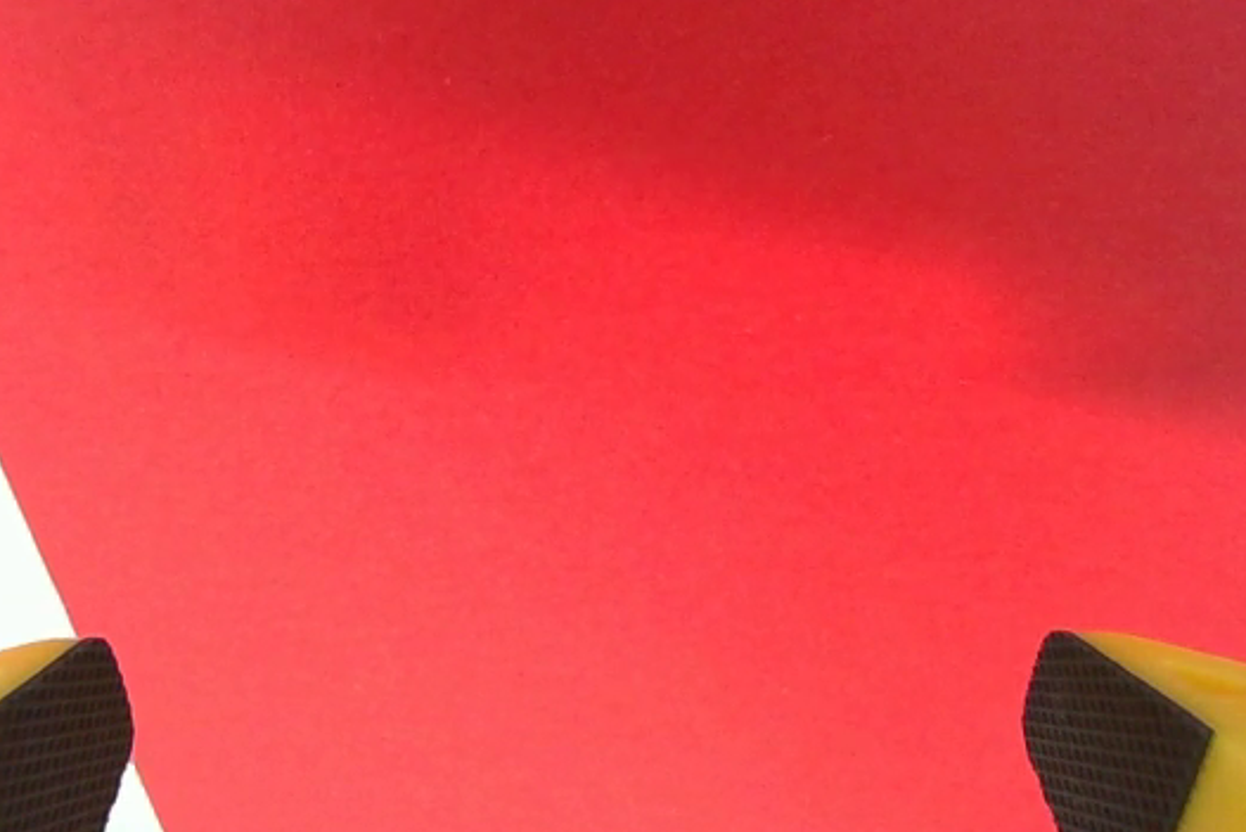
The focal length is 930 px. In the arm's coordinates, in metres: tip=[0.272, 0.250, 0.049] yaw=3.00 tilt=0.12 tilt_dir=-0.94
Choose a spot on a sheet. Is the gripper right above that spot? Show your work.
Sheet: pixel (619, 354)
Spot straight below the gripper: (594, 490)
Gap right in the picture: about 0.003 m
Gap up in the picture: about 0.021 m
Picture right, in the arm's axes = (cos(yaw), sin(yaw)) = (cos(3.00), sin(3.00)) = (-0.990, 0.141)
Picture up, in the arm's axes = (-sin(yaw), cos(yaw)) = (-0.141, -0.990)
Move = gap right * picture right + gap up * picture up = 0.003 * (-0.990, 0.141) + 0.021 * (-0.141, -0.990) = (-0.006, -0.020) m
New position = tip + move = (0.272, 0.250) + (-0.006, -0.020) = (0.266, 0.230) m
Distance to move = sqrt((-0.006)^2 + (-0.020)^2) = 0.021 m
Lined up (within 0.02 m)? 0.021 >= 0.02, so no
